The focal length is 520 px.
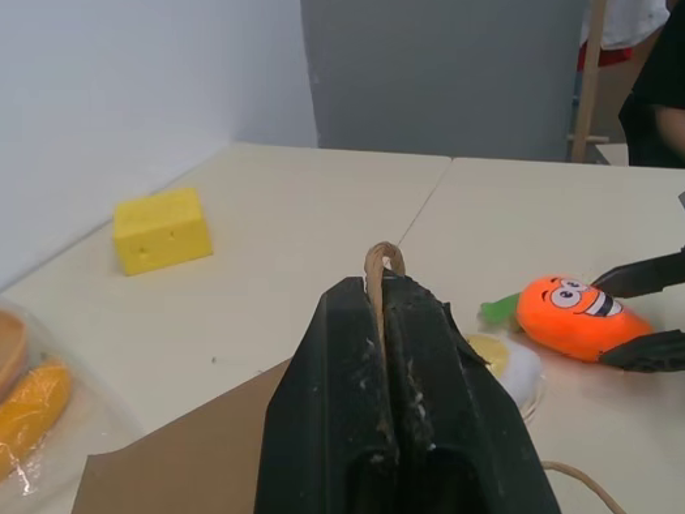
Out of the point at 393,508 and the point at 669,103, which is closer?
the point at 393,508

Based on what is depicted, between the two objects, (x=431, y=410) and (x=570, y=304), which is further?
(x=570, y=304)

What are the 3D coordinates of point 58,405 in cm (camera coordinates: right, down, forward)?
(-22.2, 11.6, 39.9)

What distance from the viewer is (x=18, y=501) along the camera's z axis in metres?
0.342

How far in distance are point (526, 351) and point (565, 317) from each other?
0.155 feet

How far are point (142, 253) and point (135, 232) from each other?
0.086 feet

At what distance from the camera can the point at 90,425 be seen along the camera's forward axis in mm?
399

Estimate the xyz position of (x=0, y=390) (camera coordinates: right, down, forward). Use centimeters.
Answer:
(-24.7, 9.7, 36.8)

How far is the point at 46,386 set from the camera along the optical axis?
389 millimetres

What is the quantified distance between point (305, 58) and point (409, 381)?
1.217 meters

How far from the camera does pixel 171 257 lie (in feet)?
1.977

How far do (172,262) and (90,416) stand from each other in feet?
0.753

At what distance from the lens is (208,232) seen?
1.970 ft

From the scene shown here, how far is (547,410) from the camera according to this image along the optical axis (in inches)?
14.37

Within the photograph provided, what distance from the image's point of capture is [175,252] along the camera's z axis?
60.2 centimetres

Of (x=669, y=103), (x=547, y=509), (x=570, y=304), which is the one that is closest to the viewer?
(x=547, y=509)

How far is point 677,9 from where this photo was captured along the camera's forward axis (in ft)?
3.019

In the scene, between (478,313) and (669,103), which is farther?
(669,103)

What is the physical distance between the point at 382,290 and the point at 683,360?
33.4 centimetres

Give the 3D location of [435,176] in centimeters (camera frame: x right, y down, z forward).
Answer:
(13.1, -11.4, 73.5)

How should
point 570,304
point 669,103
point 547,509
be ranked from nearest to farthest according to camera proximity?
point 547,509 < point 570,304 < point 669,103

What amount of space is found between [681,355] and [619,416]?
0.057 m

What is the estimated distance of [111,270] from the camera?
1.984 ft
